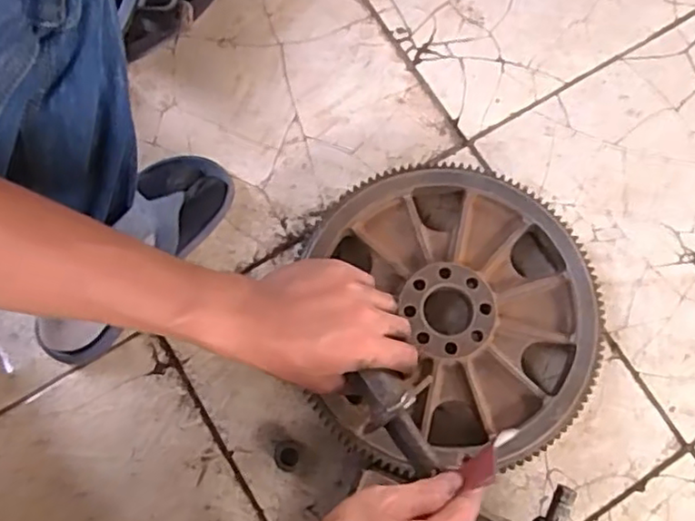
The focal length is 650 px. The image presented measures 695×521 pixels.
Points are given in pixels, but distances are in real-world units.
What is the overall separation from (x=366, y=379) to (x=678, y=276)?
1.510 ft

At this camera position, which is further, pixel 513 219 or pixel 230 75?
pixel 230 75

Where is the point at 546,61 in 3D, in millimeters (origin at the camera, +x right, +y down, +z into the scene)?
(244, -245, 793)

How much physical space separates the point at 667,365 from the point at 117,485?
584mm

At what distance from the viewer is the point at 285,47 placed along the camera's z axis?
78.9cm

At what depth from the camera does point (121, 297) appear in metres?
0.366

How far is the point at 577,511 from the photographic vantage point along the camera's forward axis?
0.652m

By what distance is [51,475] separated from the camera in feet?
2.143

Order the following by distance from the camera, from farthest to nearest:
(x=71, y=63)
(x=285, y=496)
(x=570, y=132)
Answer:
1. (x=570, y=132)
2. (x=285, y=496)
3. (x=71, y=63)

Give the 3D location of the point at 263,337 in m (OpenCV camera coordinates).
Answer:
(-0.053, 0.048, 0.411)

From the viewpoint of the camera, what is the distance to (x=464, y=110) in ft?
2.525

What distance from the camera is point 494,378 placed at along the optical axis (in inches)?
25.73

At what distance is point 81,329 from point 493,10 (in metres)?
0.605

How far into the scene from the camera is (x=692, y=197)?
748 millimetres

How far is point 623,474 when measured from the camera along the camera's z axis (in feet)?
2.169

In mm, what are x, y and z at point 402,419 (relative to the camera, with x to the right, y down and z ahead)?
(38, 110, 446)

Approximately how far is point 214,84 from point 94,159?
31.0cm

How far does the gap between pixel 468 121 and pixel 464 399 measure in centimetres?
32.8

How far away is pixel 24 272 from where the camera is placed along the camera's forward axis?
33.5 cm

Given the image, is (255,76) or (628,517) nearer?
(628,517)

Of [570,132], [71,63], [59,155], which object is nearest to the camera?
[71,63]

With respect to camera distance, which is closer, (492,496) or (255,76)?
(492,496)

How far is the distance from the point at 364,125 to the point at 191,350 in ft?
1.059
